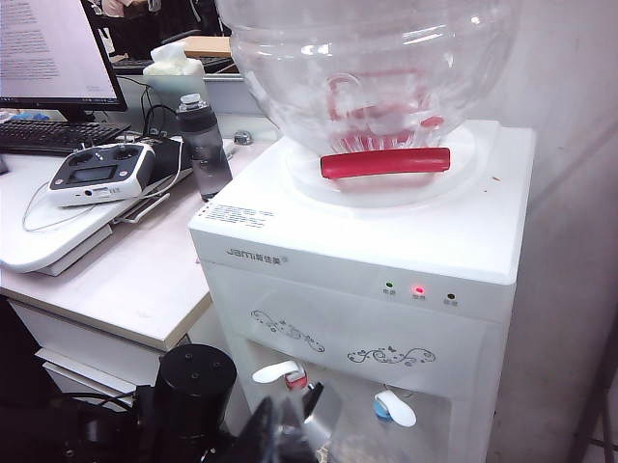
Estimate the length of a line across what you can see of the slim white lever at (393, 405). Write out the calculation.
Physical size ≈ 4.3 cm
Edges: (380, 392), (412, 425)
Apparent size = sqrt((412 - 380)^2 + (425 - 392)^2) = 46 px
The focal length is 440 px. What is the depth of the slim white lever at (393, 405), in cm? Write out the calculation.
Depth = focal length * physical size / apparent size = 440 * 4.3 / 46 = 41.1 cm
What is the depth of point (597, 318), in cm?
63.4
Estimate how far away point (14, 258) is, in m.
0.712
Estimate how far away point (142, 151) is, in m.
0.873
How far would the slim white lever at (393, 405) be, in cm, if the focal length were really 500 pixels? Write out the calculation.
Depth = focal length * physical size / apparent size = 500 * 4.3 / 46 = 46.7 cm
